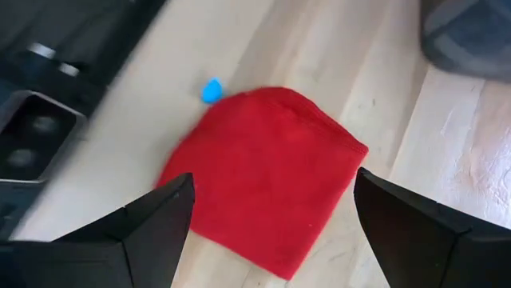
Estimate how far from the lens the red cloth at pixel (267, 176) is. approximately 0.16 m
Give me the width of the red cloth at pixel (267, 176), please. approximately 0.10 m
